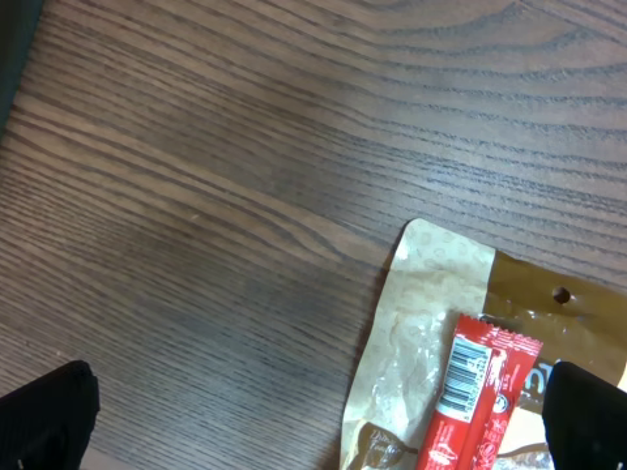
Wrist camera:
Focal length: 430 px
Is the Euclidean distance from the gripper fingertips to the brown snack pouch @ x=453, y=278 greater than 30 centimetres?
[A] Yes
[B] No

[B] No

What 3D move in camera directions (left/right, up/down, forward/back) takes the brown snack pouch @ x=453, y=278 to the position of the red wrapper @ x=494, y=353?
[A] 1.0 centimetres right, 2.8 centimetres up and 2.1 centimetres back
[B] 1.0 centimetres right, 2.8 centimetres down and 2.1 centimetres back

[B] 1.0 centimetres right, 2.8 centimetres down and 2.1 centimetres back

